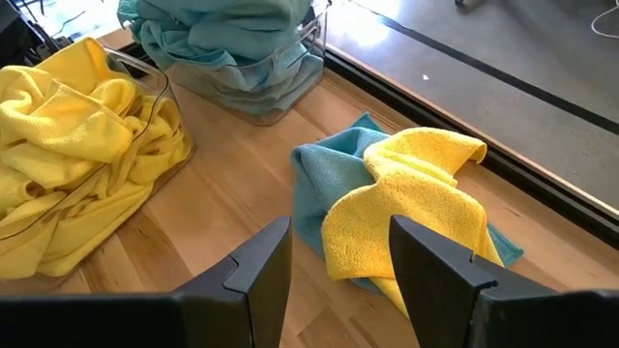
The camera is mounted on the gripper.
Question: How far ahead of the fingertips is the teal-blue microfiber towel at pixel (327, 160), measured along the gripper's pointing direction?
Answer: 200 millimetres

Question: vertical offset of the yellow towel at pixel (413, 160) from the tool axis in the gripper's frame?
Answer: Down by 37 millimetres

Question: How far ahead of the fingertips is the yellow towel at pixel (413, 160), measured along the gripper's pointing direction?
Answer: 186 millimetres

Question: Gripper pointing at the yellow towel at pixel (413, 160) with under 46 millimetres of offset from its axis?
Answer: No

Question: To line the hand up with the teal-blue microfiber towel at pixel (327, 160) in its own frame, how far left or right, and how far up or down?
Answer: Right by 1 millimetre, down by 41 millimetres

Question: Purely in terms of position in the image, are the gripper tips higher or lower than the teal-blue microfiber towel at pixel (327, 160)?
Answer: Lower

